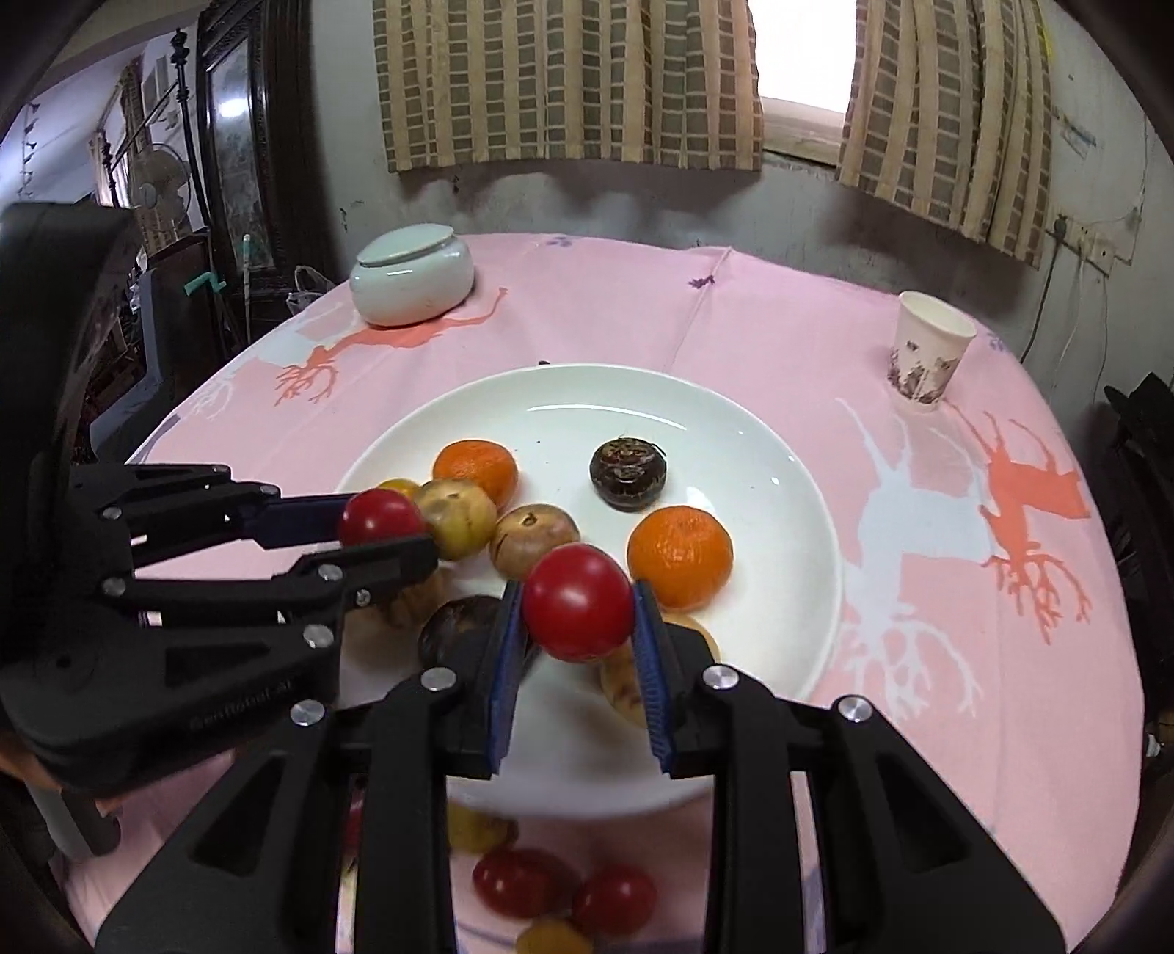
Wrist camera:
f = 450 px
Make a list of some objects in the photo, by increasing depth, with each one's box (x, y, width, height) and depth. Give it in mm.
1. yellowish brown round fruit: [447, 801, 70, 54], 121 mm
2. yellowish brown round fruit: [599, 613, 122, 115], 148 mm
3. yellowish brown round fruit: [413, 480, 84, 81], 182 mm
4. white plate: [339, 365, 503, 454], 183 mm
5. yellowish brown round fruit: [489, 504, 91, 77], 192 mm
6. dark brown water chestnut: [590, 437, 77, 75], 229 mm
7. paper cup: [888, 291, 89, 118], 246 mm
8. pale ceramic jar: [349, 224, 126, 103], 388 mm

